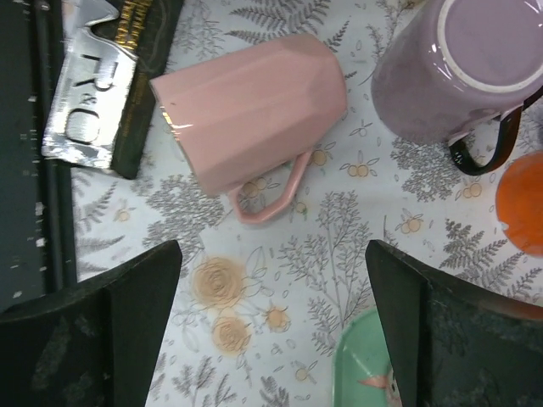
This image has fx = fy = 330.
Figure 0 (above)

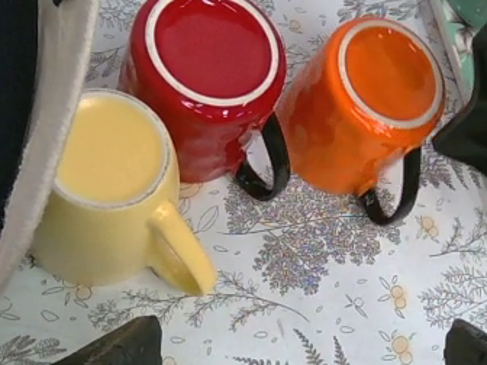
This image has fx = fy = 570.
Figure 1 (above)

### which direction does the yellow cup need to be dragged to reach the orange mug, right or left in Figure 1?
right

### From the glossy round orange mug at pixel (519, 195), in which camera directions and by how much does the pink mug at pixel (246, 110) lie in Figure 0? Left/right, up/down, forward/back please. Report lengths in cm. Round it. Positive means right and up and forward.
-20, 5, -6

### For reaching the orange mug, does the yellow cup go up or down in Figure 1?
up

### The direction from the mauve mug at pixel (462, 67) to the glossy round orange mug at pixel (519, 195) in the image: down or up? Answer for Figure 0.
down

